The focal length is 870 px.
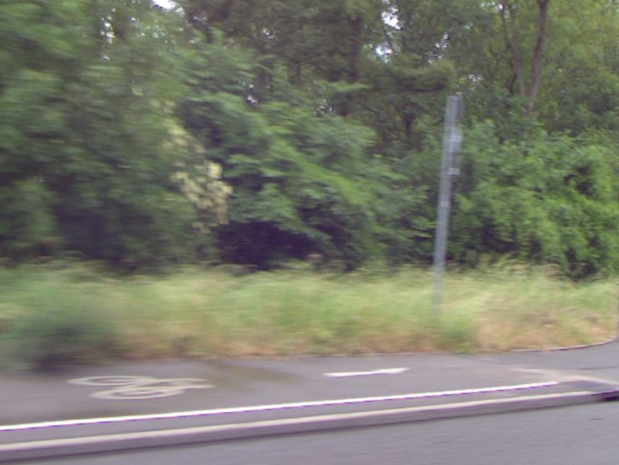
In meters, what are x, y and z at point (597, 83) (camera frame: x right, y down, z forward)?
(12.68, -6.34, 39.47)

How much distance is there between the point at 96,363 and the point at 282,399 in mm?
2451

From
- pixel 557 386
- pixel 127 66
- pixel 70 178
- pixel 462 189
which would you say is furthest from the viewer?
pixel 462 189

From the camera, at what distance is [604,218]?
25.7 metres

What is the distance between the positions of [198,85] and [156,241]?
5.23 metres

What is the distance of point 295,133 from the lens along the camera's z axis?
66.0 ft

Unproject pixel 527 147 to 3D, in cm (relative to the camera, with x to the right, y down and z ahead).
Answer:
(627, -235, 2562)

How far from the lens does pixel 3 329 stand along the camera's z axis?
873cm

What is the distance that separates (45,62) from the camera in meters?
12.4

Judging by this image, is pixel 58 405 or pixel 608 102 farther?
pixel 608 102

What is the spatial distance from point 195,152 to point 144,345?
8.27 metres

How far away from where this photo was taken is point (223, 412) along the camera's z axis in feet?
23.5

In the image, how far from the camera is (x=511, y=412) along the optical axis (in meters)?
8.48

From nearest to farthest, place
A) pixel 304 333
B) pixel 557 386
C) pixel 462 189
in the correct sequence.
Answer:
pixel 557 386, pixel 304 333, pixel 462 189

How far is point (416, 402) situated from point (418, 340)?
14.0 feet

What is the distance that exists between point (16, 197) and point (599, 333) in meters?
10.1

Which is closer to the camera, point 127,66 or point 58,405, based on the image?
point 58,405

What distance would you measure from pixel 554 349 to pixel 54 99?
801 centimetres

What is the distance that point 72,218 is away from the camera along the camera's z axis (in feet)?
46.9

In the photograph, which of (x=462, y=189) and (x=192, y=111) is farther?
(x=462, y=189)

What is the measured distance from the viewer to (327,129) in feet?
60.9

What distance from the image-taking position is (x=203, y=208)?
16.4 m

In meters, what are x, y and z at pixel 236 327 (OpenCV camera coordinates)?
(-0.93, 1.15, 10.84)
